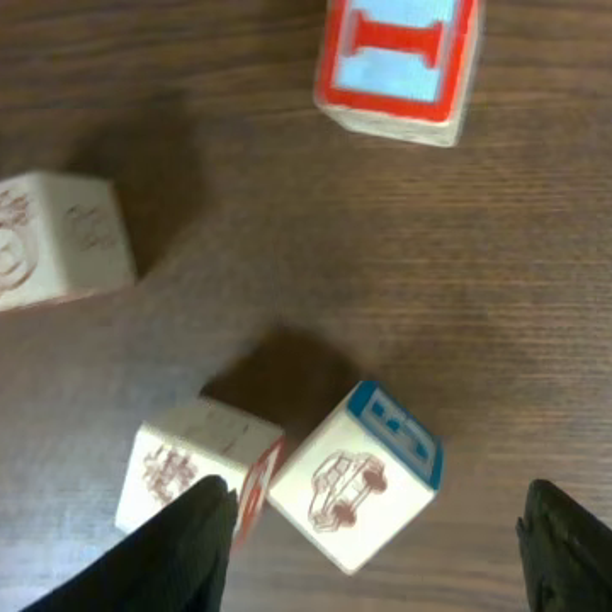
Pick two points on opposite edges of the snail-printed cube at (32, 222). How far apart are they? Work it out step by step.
Physical span ~ 3.2 cm
Endpoints: (21, 175), (53, 302)
Span in the image = sqrt((53 - 21)**2 + (302 - 175)**2) = 131 px
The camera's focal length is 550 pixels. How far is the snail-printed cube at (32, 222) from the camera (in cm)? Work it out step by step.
Distance from the camera = focal length * physical span / span in the image = 550 * 3.2 / 131 = 13.4 cm
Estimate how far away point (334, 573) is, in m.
0.17
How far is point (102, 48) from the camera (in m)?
0.16
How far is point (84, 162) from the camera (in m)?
0.16
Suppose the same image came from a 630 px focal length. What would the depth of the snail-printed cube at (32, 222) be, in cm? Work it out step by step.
Distance from the camera = focal length * physical span / span in the image = 630 * 3.2 / 131 = 15.4 cm
